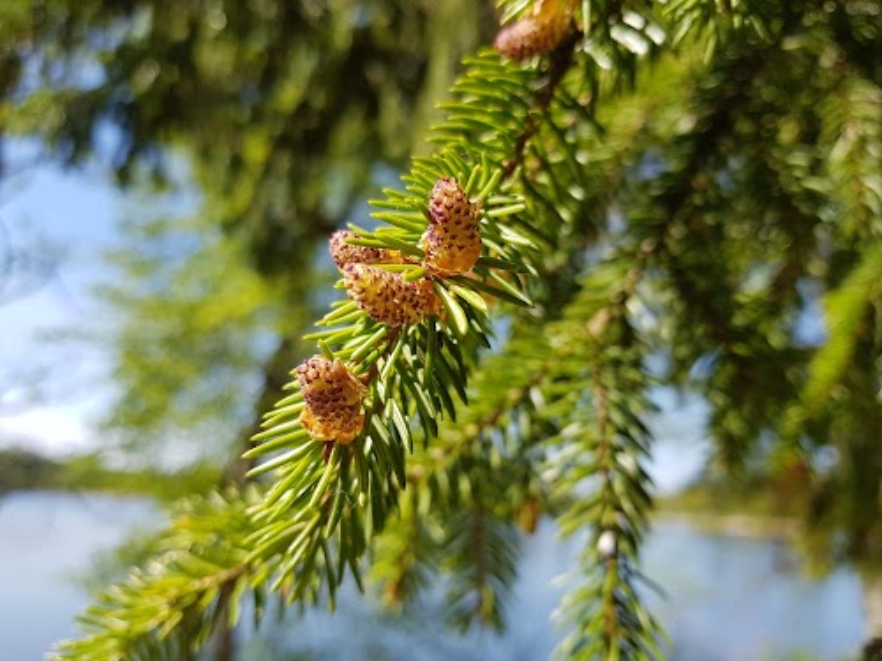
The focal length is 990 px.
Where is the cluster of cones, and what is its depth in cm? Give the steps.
Position in the image: (388, 302)
Edges: (307, 429), (459, 185)
Apparent size = sqrt((459 - 307)**2 + (429 - 185)**2) = 287 px
Physical size ~ 5.7 cm
Distance = focal length * physical size / apparent size = 990 * 5.7 / 287 = 19.7 cm
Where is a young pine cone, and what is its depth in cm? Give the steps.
Position in the image: (450, 231)
Edges: (450, 274), (452, 180)
Apparent size = sqrt((452 - 450)**2 + (274 - 180)**2) = 94 px
Physical size ~ 1.9 cm
Distance = focal length * physical size / apparent size = 990 * 1.9 / 94 = 20.0 cm
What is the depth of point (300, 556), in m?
0.219
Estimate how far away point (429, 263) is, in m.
0.202
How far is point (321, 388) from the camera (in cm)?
19.2
